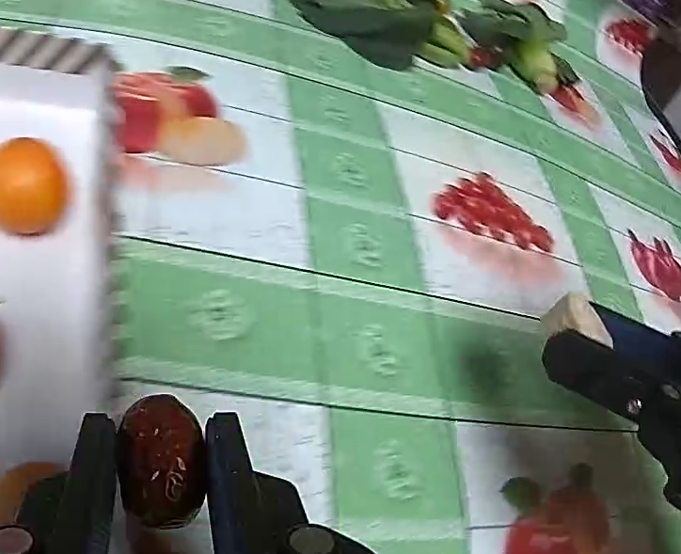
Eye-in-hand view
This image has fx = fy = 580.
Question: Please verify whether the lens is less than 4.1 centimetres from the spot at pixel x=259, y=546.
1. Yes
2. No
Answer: 2

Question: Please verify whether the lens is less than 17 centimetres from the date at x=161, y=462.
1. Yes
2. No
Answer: 1

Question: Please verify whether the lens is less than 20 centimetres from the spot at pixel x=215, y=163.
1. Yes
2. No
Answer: 2

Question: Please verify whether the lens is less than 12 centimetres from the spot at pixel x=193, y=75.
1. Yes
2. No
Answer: 2

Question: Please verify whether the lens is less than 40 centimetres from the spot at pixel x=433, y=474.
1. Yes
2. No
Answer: 1

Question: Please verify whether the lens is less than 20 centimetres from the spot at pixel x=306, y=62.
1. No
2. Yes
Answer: 1

